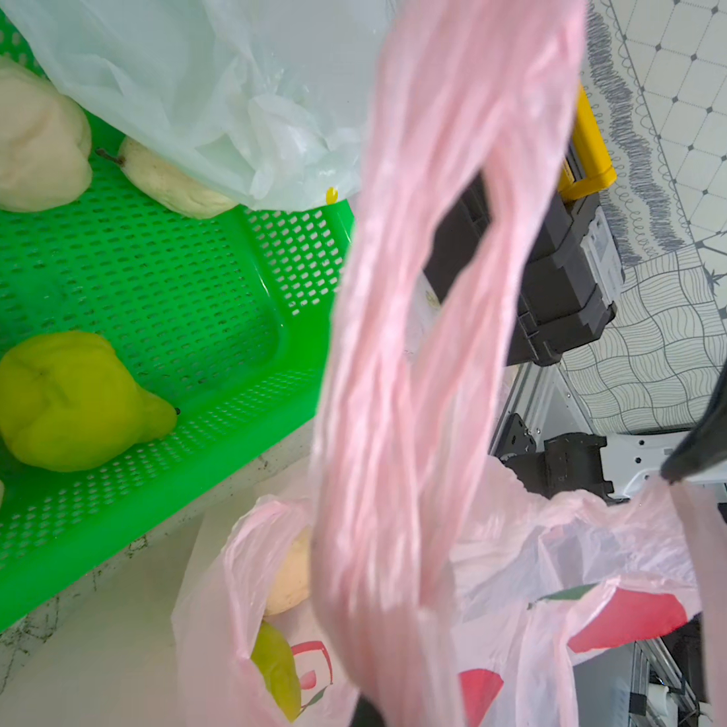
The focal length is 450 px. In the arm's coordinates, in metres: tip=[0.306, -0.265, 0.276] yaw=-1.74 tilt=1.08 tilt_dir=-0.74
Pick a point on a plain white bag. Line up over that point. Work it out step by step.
Plain white bag: at (208, 88)
Spot straight below the gripper: (98, 594)
Gap right in the picture ≈ -0.028 m (as if seen from straight overhead; perspective puts the point's pixel right of the landing spot)
Gap up in the picture ≈ 0.255 m
Picture right, in the arm's axes = (cos(yaw), sin(yaw)) = (cos(-1.74), sin(-1.74)) = (-0.168, -0.986)
Picture up, in the arm's axes = (-sin(yaw), cos(yaw)) = (0.986, -0.168)
Move = gap right * picture right + gap up * picture up = -0.028 * (-0.168, -0.986) + 0.255 * (0.986, -0.168) = (0.256, -0.015) m
New position = tip + move = (0.306, -0.265) + (0.256, -0.015) = (0.562, -0.280) m
Length of the move = sqrt(0.256^2 + (-0.015)^2) = 0.256 m
Lined up before the move (within 0.02 m)? 0.256 >= 0.02, so no
